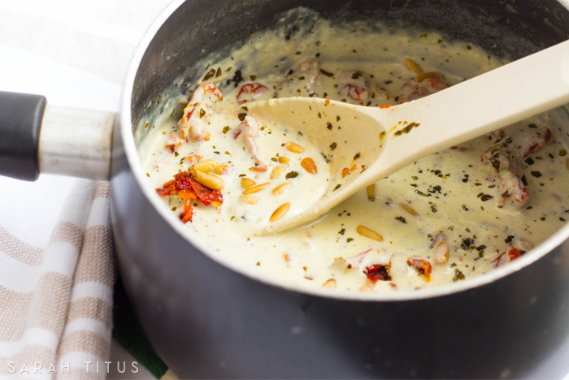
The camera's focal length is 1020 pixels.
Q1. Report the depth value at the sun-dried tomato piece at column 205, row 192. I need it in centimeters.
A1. 40.4 centimeters

